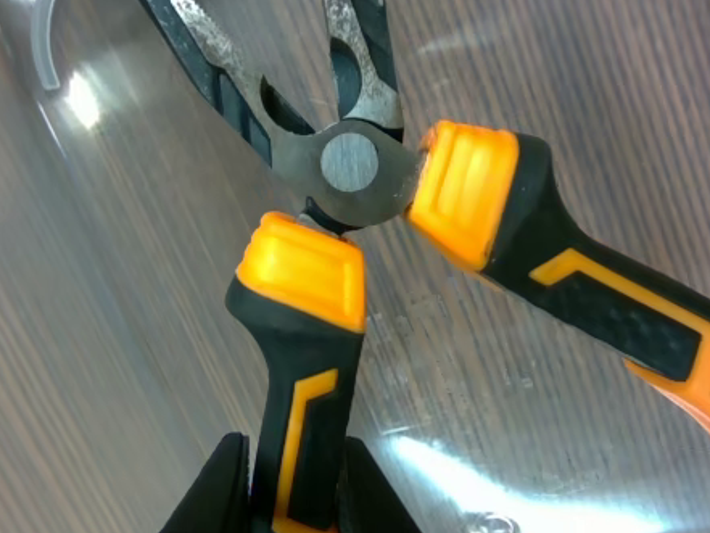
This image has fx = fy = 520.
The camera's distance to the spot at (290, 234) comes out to seventy-seven millimetres.
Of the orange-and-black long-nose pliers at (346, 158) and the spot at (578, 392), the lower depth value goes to the orange-and-black long-nose pliers at (346, 158).
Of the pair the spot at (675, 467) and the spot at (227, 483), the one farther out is the spot at (675, 467).
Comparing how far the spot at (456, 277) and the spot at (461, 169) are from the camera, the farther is the spot at (456, 277).
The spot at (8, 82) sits one hundred forty-two millimetres from the camera.
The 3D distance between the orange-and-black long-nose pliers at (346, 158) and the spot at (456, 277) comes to seventy-two millimetres.
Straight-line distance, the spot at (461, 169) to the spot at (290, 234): twenty-six millimetres.
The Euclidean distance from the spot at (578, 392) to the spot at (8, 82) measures one hundred eighty-three millimetres.
